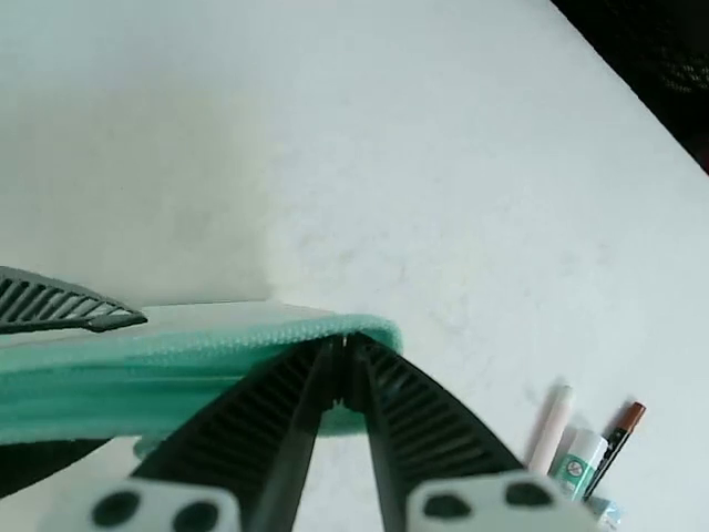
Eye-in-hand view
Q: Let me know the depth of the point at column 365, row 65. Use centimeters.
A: About 32.1cm.
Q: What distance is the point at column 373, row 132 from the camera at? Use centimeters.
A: About 32.1cm.
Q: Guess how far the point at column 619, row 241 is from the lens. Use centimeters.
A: About 35.7cm.
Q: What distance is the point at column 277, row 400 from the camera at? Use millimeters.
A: About 105mm.
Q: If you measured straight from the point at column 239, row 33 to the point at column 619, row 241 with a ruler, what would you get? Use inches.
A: About 11.4in.
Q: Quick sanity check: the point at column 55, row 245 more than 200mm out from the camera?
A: Yes.
